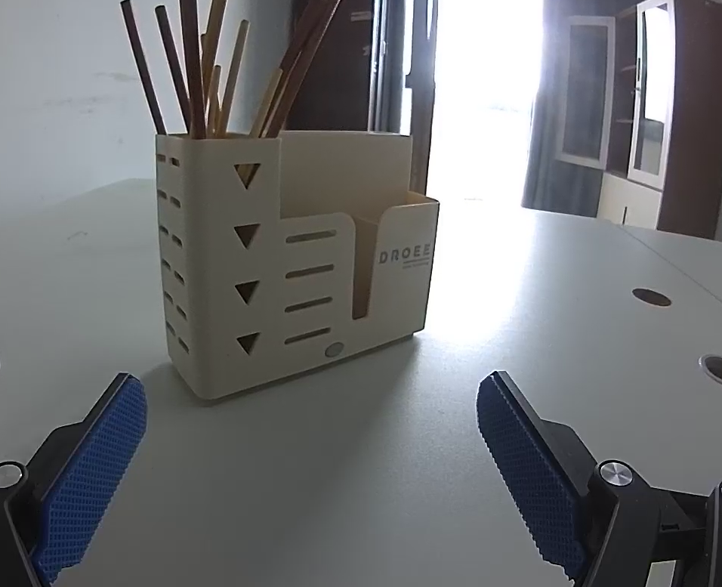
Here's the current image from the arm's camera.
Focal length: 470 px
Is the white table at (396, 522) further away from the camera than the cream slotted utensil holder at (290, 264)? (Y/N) N.
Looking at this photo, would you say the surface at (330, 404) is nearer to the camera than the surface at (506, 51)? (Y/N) Y.
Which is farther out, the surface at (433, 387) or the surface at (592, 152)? The surface at (592, 152).
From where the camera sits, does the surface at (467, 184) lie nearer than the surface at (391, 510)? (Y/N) N.
